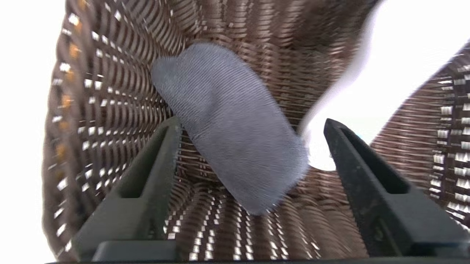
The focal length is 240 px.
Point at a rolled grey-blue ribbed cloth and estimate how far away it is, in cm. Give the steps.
Position in the image: (235, 128)
Edges: (195, 147), (269, 94)
Apparent size = √((269 − 195)² + (147 − 94)²) = 91 px
True size ≈ 7.8 cm
Depth = focal length × true size ÷ apparent size = 240 × 7.8 ÷ 91 = 20.6 cm
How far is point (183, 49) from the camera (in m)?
0.20
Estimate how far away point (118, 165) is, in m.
0.14
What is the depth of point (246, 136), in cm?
19.4
